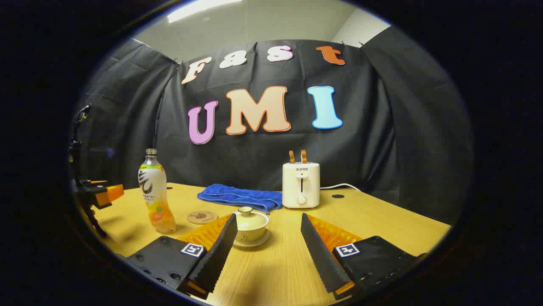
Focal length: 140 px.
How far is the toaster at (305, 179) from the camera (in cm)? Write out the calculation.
True span ≈ 13.3 cm
Edges: (282, 179), (320, 179)
Span in the image = 320 − 282 = 38 px
Distance = focal length × true span ÷ span in the image = 140 × 13.3 ÷ 38 = 49.0 cm
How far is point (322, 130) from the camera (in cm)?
74.2
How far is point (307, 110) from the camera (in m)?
0.756
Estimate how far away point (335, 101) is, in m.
0.719
